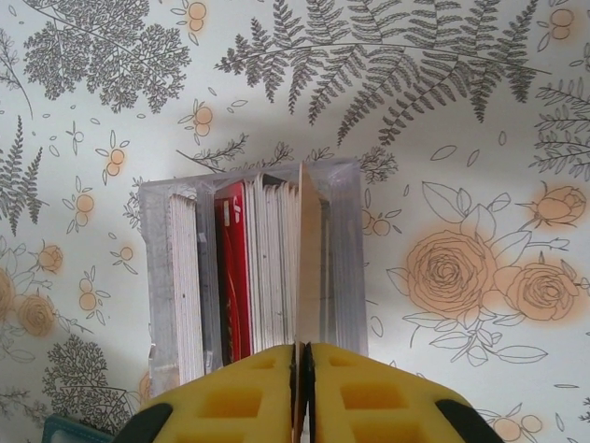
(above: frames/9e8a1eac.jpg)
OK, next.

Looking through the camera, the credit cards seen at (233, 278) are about 14 cm away.
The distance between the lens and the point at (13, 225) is 24 cm.
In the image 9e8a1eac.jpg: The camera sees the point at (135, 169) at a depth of 22 cm.
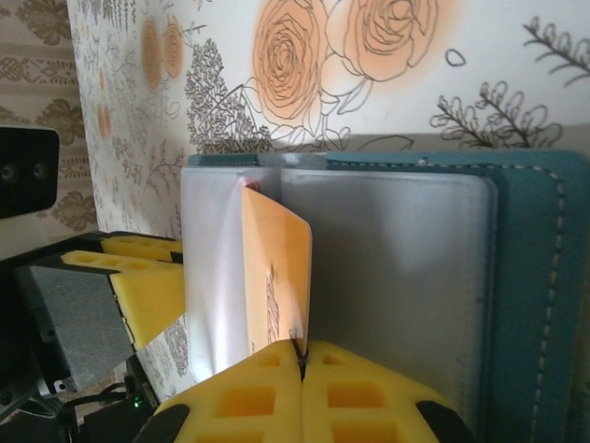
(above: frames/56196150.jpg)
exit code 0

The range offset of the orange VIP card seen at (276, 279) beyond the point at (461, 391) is 3 cm.
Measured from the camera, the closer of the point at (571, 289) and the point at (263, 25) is the point at (571, 289).
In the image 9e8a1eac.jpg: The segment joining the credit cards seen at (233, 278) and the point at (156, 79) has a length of 14 cm.
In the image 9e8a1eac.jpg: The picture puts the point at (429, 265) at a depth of 18 cm.
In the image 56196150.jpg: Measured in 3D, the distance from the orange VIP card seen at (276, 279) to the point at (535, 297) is 6 cm.
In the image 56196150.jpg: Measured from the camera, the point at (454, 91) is 7 cm away.
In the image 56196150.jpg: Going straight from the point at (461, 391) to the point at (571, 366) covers 2 cm.
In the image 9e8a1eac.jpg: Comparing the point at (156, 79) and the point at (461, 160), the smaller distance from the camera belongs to the point at (461, 160).
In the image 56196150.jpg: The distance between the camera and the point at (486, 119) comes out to 7 cm.
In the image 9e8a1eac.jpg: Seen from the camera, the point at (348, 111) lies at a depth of 19 cm.
